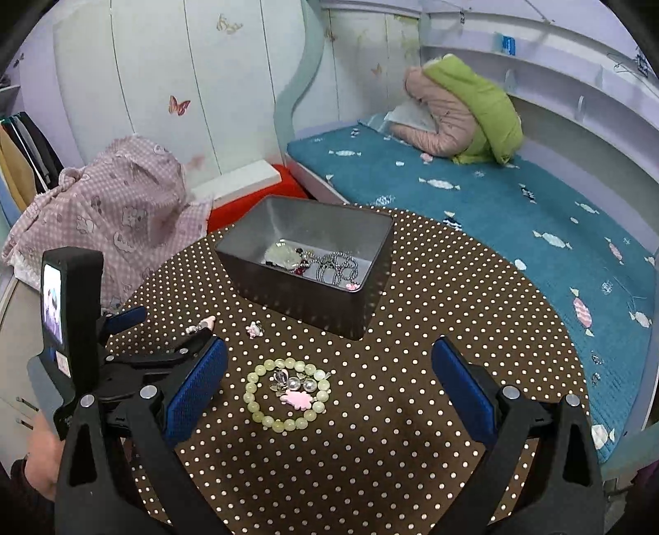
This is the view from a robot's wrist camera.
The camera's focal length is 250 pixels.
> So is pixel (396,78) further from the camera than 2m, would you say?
no
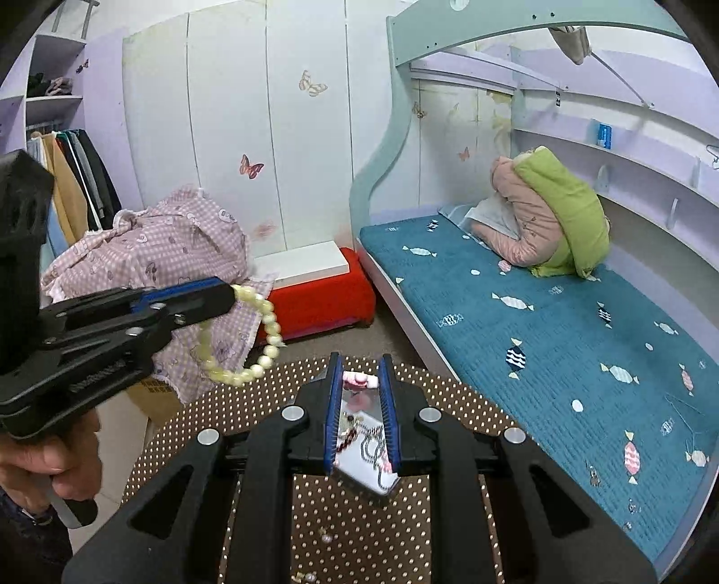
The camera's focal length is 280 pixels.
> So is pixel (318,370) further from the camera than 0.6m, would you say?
no
